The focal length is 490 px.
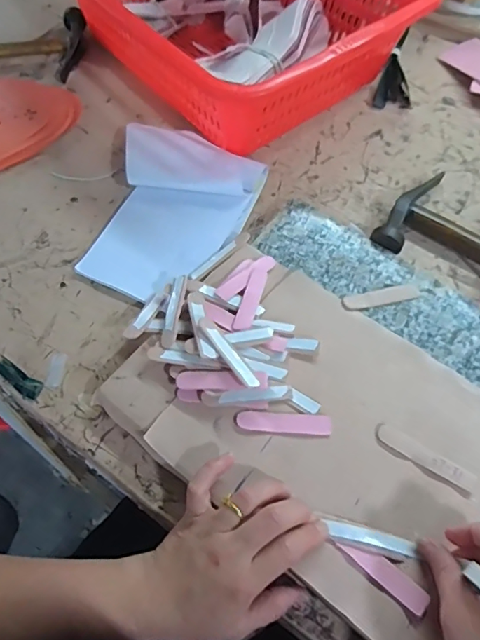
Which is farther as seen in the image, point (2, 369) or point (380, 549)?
point (2, 369)

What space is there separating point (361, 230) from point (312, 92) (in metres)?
0.174

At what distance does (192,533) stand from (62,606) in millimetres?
102

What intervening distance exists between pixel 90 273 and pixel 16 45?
40.9 cm

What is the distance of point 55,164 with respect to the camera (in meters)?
0.570

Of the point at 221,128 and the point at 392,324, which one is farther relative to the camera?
the point at 221,128

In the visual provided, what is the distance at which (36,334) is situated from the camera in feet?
1.538

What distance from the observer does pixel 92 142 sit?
0.593 meters

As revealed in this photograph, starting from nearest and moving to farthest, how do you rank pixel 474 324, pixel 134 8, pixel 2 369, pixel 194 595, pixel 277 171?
pixel 194 595, pixel 2 369, pixel 474 324, pixel 277 171, pixel 134 8

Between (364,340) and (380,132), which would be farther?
(380,132)

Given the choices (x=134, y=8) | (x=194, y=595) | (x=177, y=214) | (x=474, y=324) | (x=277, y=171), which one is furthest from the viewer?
(x=134, y=8)

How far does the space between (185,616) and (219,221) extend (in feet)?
1.187

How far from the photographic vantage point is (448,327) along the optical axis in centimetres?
48.4

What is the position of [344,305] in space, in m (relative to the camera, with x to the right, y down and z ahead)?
(0.098, -0.016, 0.486)

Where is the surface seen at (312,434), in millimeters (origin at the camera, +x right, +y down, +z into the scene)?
(57, 92, 421)

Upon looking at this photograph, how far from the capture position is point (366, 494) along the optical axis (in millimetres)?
405

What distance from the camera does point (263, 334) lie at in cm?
44.3

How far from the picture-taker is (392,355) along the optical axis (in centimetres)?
46.6

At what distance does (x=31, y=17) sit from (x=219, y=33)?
0.287 metres

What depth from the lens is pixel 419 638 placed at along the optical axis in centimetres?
36.1

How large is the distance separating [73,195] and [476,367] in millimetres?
453

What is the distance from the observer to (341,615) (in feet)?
1.218

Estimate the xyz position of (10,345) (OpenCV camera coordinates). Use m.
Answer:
(-0.223, 0.024, 0.460)
